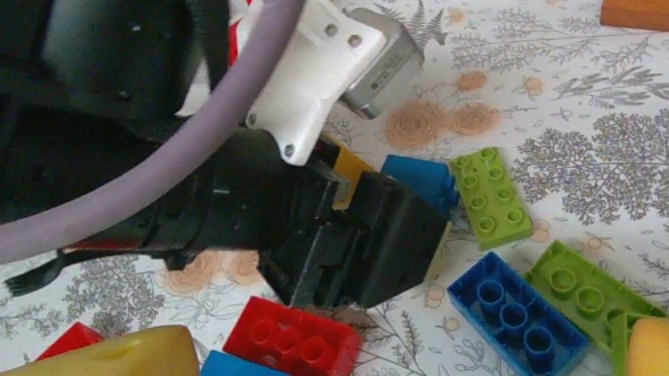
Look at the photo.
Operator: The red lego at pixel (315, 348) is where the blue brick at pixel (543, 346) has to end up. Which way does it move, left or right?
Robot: left
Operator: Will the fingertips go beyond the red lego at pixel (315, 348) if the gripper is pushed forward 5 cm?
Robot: no
